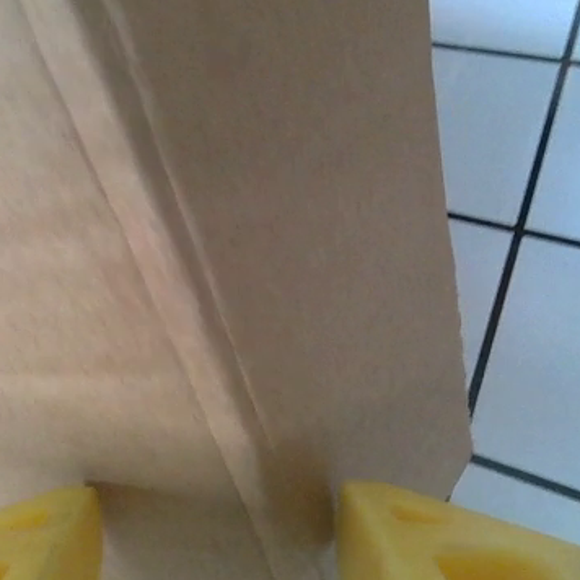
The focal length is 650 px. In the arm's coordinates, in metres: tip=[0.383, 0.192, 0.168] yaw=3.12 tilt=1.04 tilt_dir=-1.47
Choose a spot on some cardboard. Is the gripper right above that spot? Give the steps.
Cardboard: pixel (96, 180)
Where the gripper would land: (217, 518)
Error right in the image ≈ 0.000 m
Error up in the image ≈ 0.021 m
Image right, in the arm's axes = (cos(yaw), sin(yaw)) = (cos(3.12), sin(3.12)) = (-1.000, 0.022)
Image up, in the arm's axes = (-sin(yaw), cos(yaw)) = (-0.022, -1.000)
Move = error right × image right + error up × image up = 0.000 × (-1.000, 0.022) + 0.021 × (-0.022, -1.000) = (0.000, -0.021) m
New position = tip + move = (0.383, 0.192) + (0.000, -0.021) = (0.383, 0.171) m
Distance to move = √(0.000² + (-0.021)²) = 0.021 m
Lined up (within 0.02 m)? 0.021 ≥ 0.02, so no
